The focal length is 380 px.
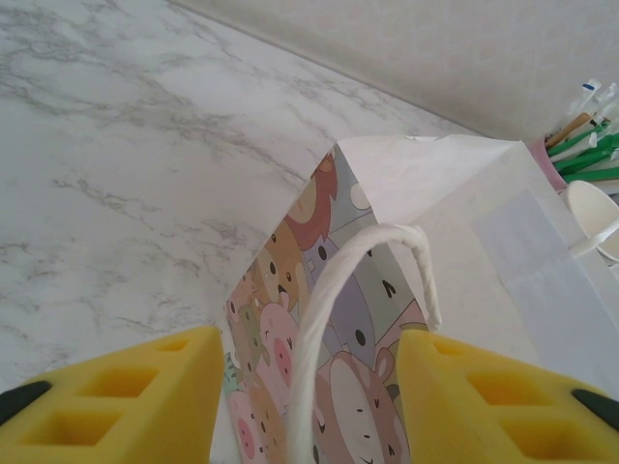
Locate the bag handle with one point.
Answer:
(322,293)

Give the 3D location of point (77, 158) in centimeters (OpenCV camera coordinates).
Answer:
(-22.8, -7.2, 37.0)

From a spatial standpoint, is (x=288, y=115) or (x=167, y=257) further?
(x=288, y=115)

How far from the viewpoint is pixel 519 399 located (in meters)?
0.067

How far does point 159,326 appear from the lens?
0.331 meters

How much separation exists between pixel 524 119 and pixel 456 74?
185 millimetres

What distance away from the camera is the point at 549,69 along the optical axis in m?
0.616

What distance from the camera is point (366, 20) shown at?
0.563 metres

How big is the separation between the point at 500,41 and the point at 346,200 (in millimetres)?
590

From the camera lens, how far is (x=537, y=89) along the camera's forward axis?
651mm

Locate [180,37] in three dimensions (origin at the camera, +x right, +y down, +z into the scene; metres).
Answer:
(-0.171, -0.261, 0.503)

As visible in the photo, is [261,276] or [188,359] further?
[261,276]

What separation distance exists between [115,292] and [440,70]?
0.590 m

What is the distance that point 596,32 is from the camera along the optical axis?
21.99 inches

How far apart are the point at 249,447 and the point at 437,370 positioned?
10.94 inches

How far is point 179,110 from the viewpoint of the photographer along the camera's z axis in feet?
1.467

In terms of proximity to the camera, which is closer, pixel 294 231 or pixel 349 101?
pixel 294 231

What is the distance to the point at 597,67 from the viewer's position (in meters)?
0.608
